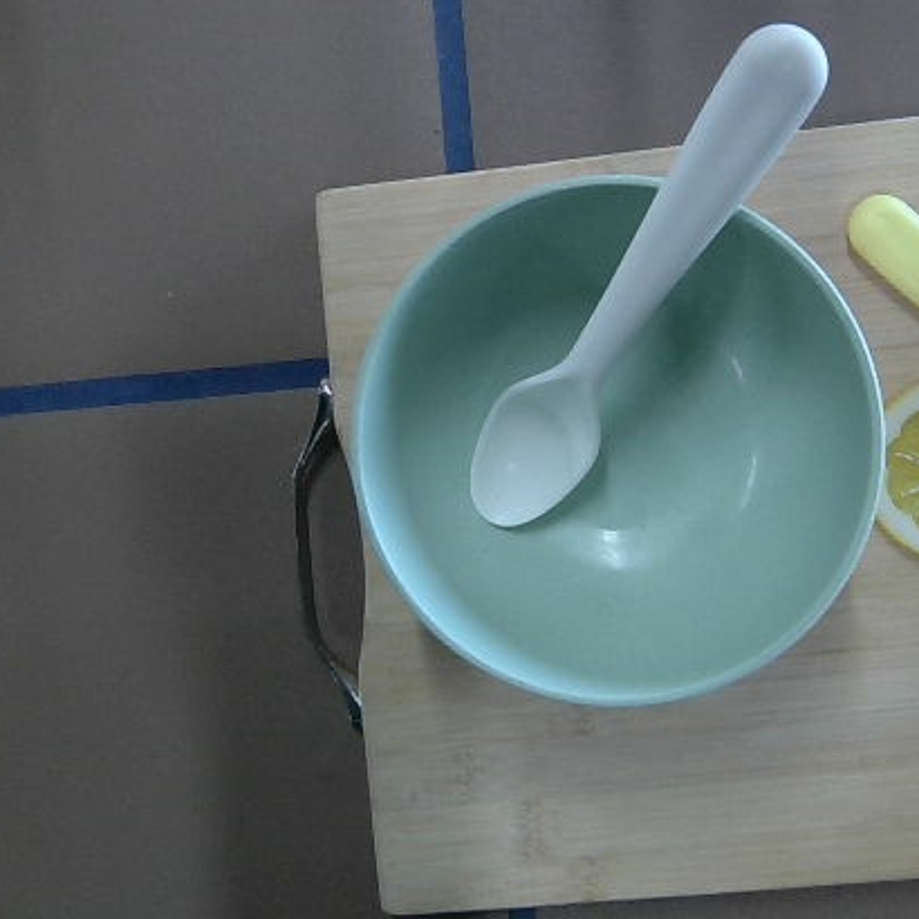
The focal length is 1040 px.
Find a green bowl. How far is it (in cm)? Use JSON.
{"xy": [716, 527], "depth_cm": 29.9}
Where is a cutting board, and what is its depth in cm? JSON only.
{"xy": [850, 763], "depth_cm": 32.6}
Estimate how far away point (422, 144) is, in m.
0.360
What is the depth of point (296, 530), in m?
0.356
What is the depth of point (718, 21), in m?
0.354
